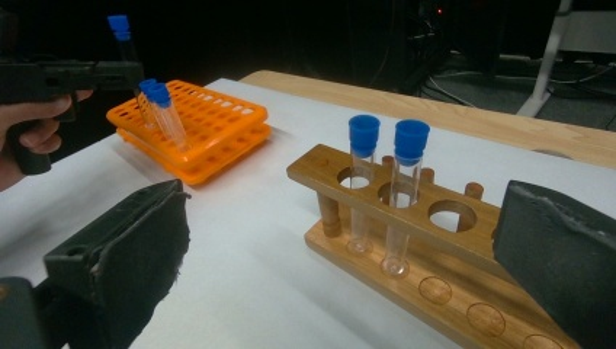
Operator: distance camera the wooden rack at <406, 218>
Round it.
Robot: 6in.
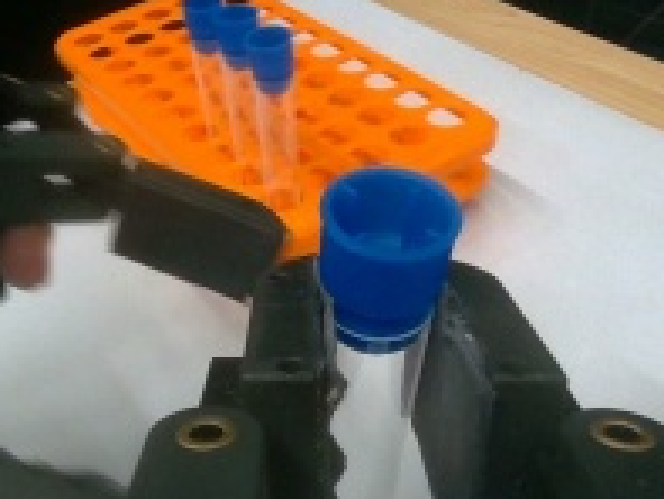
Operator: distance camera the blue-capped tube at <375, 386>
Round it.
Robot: 3in.
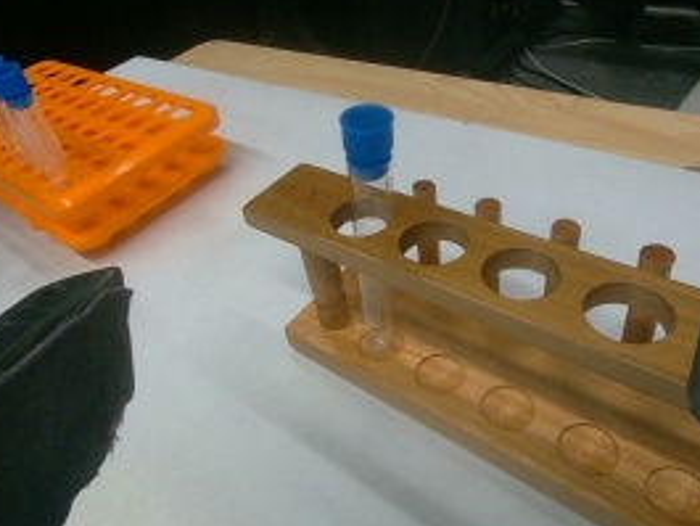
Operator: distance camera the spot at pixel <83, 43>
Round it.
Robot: 47in.
